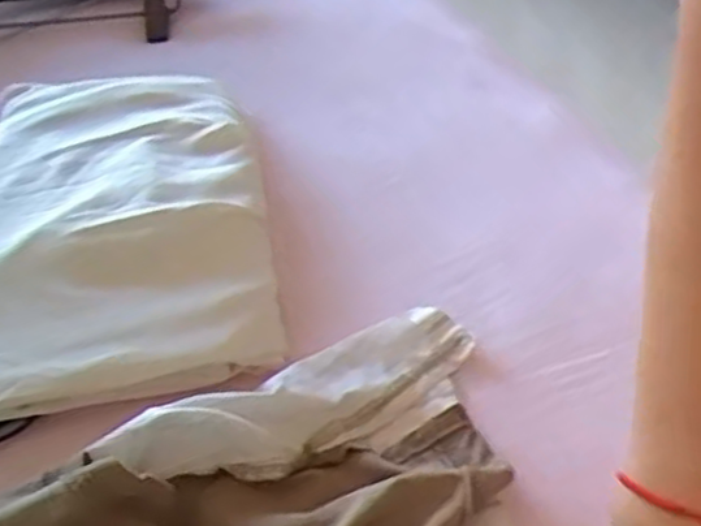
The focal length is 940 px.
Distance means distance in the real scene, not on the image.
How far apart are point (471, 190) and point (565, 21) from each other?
1.230 metres

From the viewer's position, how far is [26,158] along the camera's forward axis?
0.560 m

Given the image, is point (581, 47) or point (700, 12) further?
point (581, 47)

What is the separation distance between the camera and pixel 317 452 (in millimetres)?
410

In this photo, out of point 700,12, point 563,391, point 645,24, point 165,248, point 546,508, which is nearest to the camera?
point 700,12

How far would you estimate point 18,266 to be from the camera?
47.4 centimetres

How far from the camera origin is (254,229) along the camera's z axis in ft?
1.651

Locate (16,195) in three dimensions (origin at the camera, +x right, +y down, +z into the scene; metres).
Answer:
(-0.189, -0.038, 0.526)

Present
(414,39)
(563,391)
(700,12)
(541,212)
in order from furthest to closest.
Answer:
1. (414,39)
2. (541,212)
3. (563,391)
4. (700,12)

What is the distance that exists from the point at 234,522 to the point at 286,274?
14.9cm

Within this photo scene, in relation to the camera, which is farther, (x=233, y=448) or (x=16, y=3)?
(x=16, y=3)

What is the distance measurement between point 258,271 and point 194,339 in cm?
5.8

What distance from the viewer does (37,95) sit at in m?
0.617

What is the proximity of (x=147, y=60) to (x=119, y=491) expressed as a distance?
0.397 metres

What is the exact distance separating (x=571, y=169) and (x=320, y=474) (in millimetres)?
262

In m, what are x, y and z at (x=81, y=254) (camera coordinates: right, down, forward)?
(-0.137, -0.004, 0.475)

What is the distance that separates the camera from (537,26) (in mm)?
1702

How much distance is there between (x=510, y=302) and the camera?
47.7 cm

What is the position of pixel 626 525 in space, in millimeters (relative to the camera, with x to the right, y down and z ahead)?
(93, 89, 324)

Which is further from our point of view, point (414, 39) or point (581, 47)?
point (581, 47)

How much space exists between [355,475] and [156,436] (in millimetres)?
86

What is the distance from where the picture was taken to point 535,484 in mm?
393

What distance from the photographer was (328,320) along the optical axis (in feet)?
1.534
